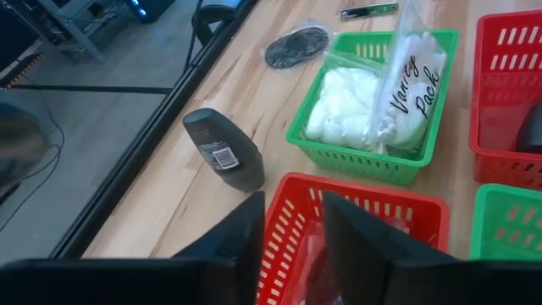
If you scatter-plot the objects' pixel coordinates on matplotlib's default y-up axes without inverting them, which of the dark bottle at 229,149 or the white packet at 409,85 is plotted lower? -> the white packet
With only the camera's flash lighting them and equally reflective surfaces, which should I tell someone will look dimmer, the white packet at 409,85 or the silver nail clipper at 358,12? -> the silver nail clipper
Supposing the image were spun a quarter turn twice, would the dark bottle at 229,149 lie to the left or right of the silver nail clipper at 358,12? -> right
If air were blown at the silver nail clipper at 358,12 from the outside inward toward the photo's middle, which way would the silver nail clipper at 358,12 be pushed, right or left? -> left
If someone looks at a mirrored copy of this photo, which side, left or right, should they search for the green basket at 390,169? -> left
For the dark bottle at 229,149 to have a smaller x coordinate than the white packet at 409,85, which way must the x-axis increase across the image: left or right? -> right
